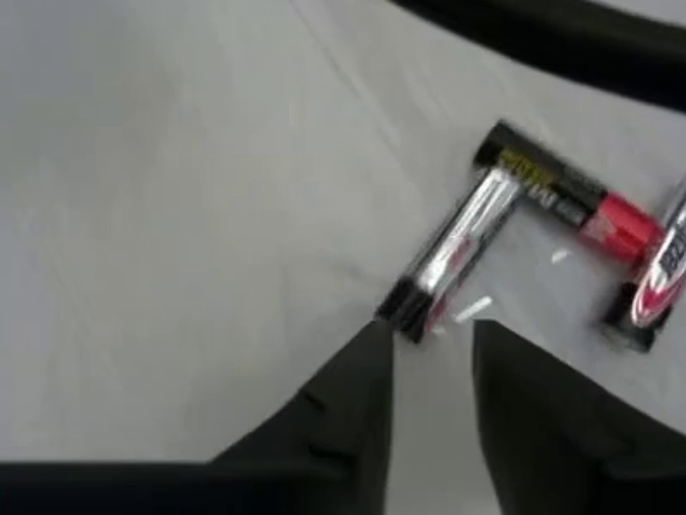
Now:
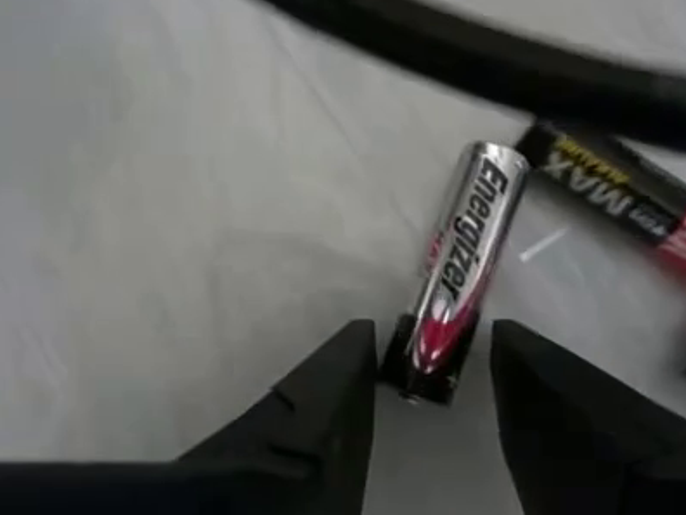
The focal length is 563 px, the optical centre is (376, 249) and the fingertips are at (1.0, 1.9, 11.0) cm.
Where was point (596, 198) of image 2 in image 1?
[533, 194]
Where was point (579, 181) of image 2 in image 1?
[520, 181]
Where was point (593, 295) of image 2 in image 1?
[536, 270]
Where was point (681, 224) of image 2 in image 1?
[594, 215]
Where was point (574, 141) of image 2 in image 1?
[515, 150]
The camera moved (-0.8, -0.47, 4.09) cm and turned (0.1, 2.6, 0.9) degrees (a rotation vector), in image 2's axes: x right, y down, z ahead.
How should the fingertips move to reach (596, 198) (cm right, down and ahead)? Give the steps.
Match in image 1: (533, 194)
Lens distortion: small
With the camera's turn undone = (533, 194) rotated by (-0.1, -2.6, -0.9) degrees = (505, 193)
Parallax in x = 505 - 596 = -91 px
Pixels from centre = 505 - 376 = 129 px
Depth = (focal length * move right - pixels from centre * move ahead) / parallax = (563 * (-0.8) - 129 * 4.09) / (-91) = (-450.4 - 527.61) / (-91) = -978.01 / (-91) = 10.7 cm
Right of the camera = (x - centre x) * depth / focal length = (596 - 376) * 10.7 / 563 = 4.2 cm
Down from the camera = (y - centre y) * depth / focal length = (198 - 249) * 10.7 / 563 = -1.0 cm
From the fingertips = (right, down, depth) - fingertips = (4.2, -1.0, 10.7) - (1.0, 1.9, 11.0) = (3.2, -2.9, -0.3) cm
Is that point where the fingertips would close? no
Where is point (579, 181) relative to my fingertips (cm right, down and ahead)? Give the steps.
Match in image 1: (520, 181)
Lens distortion: small
With the camera's turn undone = (520, 181) rotated by (-0.1, -2.6, -0.9) degrees = (492, 181)
Parallax in x = 492 - 579 = -87 px
Pixels from centre = 492 - 376 = 116 px
Depth = (focal length * move right - pixels from centre * move ahead) / parallax = (563 * (-0.8) - 116 * 4.09) / (-87) = (-450.4 - 474.44) / (-87) = -924.84 / (-87) = 10.6 cm
Right of the camera = (x - centre x) * depth / focal length = (579 - 376) * 10.6 / 563 = 3.8 cm
Down from the camera = (y - centre y) * depth / focal length = (181 - 249) * 10.6 / 563 = -1.3 cm
From the fingertips = (right, down, depth) - fingertips = (3.8, -1.3, 10.6) - (1.0, 1.9, 11.0) = (2.8, -3.2, -0.4) cm
Is that point where the fingertips would close? no
